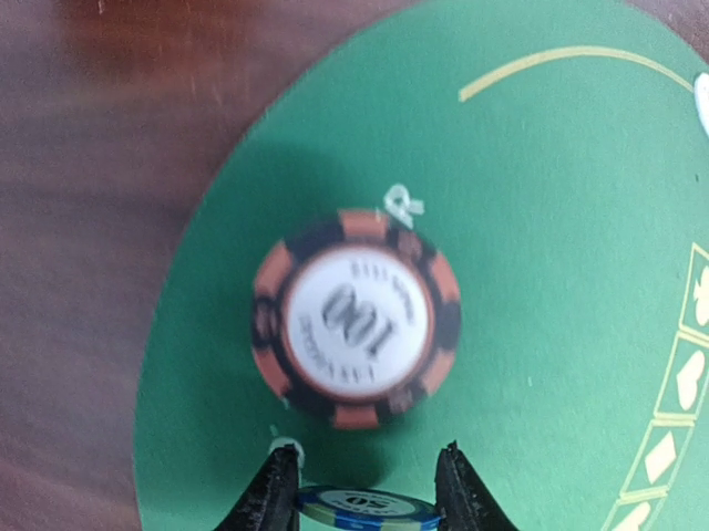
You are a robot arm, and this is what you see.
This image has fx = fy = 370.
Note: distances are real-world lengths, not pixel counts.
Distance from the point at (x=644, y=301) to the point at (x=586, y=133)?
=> about 7.5 cm
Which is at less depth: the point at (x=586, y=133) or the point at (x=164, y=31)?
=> the point at (x=164, y=31)
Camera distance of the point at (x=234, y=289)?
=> about 9.7 cm
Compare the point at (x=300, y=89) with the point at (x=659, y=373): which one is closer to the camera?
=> the point at (x=300, y=89)
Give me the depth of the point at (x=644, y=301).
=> about 12.9 cm
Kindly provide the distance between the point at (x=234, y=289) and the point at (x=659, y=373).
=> about 18.3 cm
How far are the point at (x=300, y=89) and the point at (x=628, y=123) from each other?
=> about 13.6 cm
